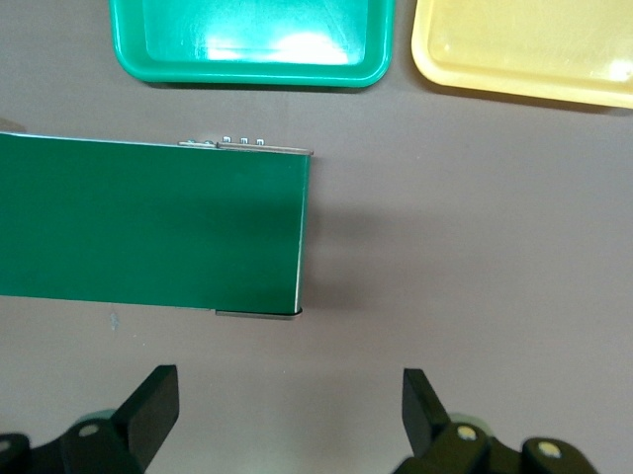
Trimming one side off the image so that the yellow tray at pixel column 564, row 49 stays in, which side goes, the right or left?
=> left
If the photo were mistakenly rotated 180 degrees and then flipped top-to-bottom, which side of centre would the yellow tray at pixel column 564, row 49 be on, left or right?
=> left
